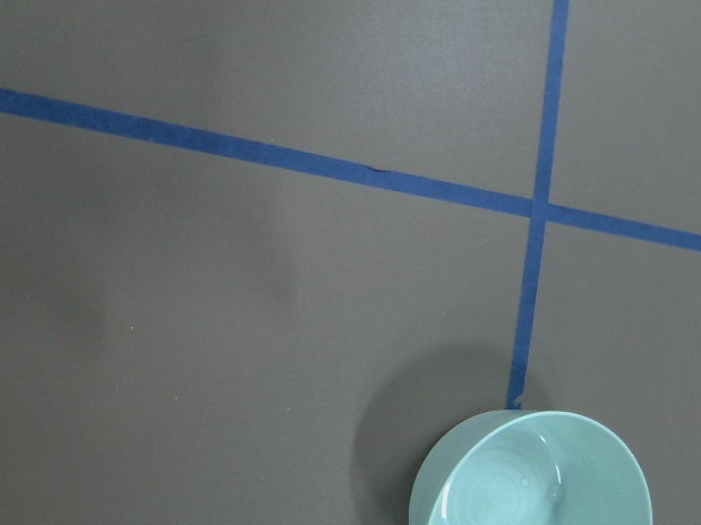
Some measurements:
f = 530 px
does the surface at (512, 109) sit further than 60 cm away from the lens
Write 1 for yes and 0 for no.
0
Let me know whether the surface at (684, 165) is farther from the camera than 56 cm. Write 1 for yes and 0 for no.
0
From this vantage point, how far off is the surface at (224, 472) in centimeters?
Approx. 24.3 cm
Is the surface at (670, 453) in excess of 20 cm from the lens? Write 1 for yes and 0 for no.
1
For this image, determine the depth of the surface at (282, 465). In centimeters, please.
Approx. 25.0 cm
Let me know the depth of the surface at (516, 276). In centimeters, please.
Approx. 28.3 cm
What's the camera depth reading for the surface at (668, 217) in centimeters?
Approx. 30.9 cm
